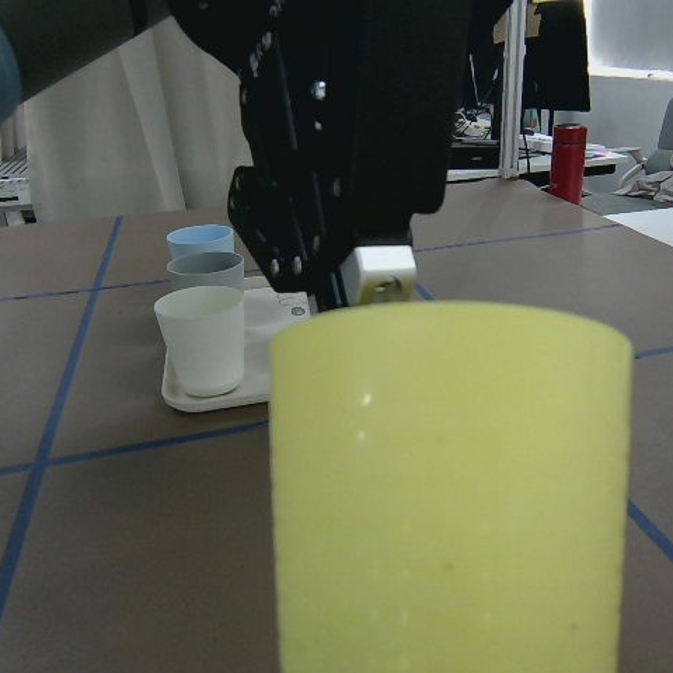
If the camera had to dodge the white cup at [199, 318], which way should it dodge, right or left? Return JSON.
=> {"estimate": "right"}
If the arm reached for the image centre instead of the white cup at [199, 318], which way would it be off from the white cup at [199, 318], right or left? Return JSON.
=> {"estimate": "right"}
